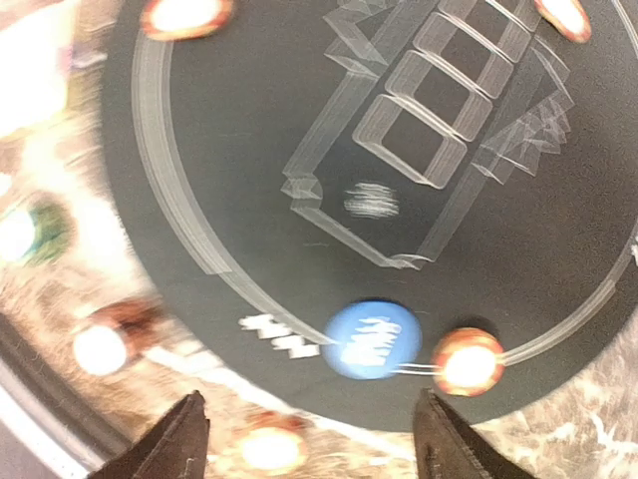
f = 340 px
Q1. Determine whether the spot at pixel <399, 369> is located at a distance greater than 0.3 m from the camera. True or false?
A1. false

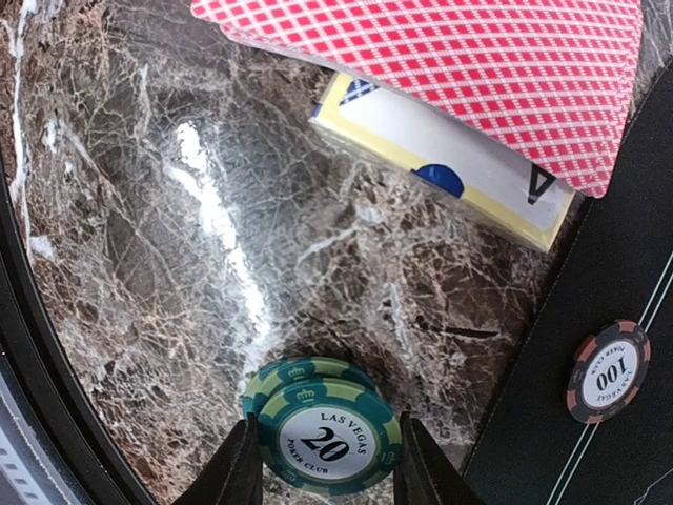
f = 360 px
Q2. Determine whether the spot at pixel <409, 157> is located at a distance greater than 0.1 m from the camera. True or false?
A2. false

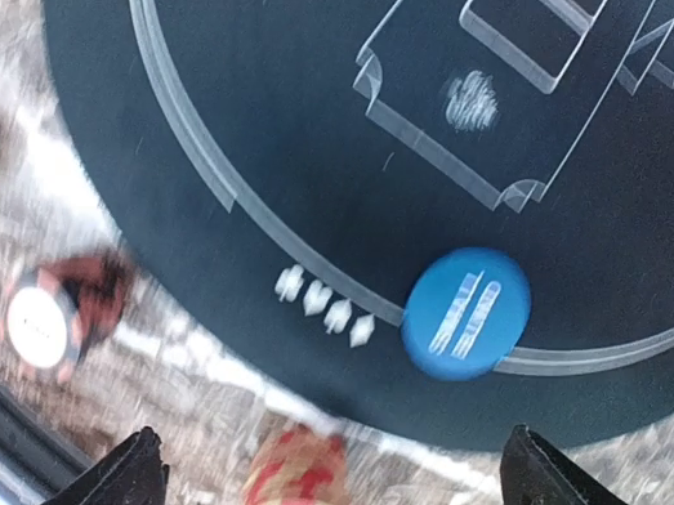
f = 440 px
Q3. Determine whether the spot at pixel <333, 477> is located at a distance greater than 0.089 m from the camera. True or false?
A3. true

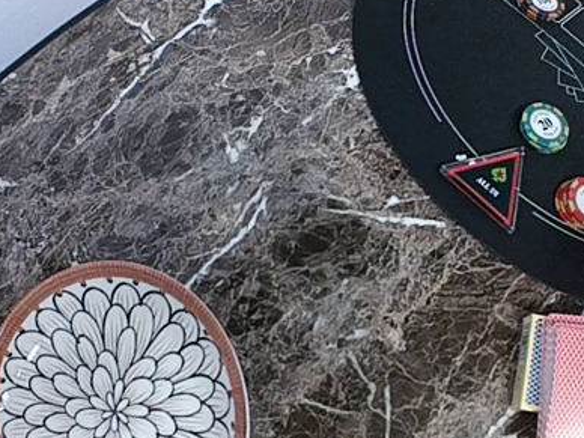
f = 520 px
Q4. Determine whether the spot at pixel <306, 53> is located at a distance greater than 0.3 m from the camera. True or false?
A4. true

